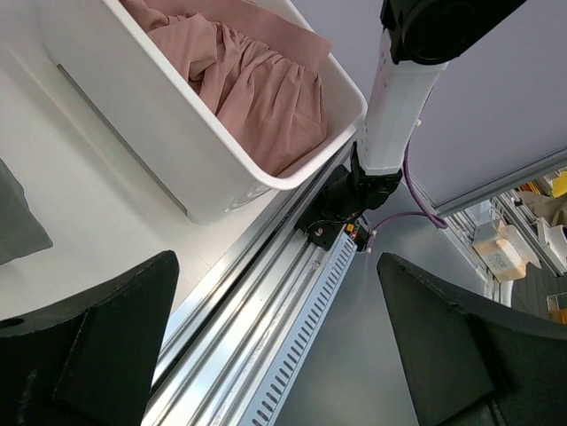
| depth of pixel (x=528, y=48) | 609 mm |
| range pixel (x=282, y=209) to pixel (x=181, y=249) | 188 mm |
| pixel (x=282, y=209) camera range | 549 mm |
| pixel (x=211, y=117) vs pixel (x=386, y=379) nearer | pixel (x=211, y=117) |
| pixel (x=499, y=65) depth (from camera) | 642 mm |
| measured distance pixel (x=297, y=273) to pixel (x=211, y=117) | 283 mm |
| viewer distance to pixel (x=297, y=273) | 509 mm |
